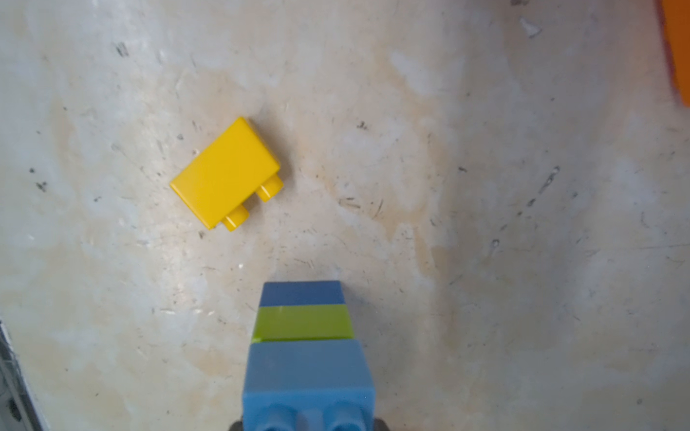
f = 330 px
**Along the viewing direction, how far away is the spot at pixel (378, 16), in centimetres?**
around 11.2 centimetres

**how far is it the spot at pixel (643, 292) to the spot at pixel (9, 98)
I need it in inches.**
around 9.9 inches

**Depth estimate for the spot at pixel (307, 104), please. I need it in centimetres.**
around 11.5 centimetres

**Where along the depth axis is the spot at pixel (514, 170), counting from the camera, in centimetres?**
around 13.0 centimetres

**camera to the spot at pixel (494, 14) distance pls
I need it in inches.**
around 4.6 inches

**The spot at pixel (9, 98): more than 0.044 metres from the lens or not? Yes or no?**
yes

